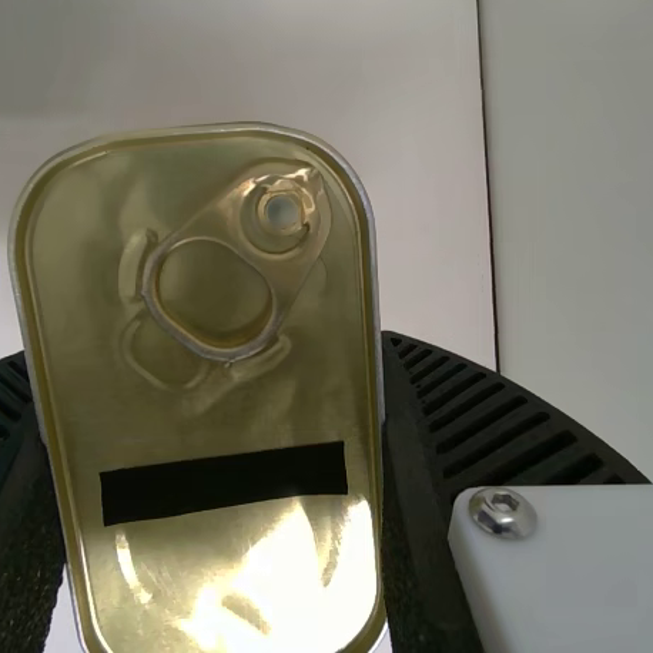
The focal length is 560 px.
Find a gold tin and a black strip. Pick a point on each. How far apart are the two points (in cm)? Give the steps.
Gold tin: pixel (194, 274), depth ≈ 8.3 cm
Black strip: pixel (181, 488), depth ≈ 8.7 cm
Gap across the image ≈ 3.3 cm
Depth gap = 8.7 − 8.3 = 0.4 cm
Distance = √(gap across the image² + depth gap²) = √(3.3² + 0.4²) = 3.3 cm
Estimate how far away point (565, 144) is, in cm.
20.6
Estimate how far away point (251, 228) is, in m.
0.08
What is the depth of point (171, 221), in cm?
8.2
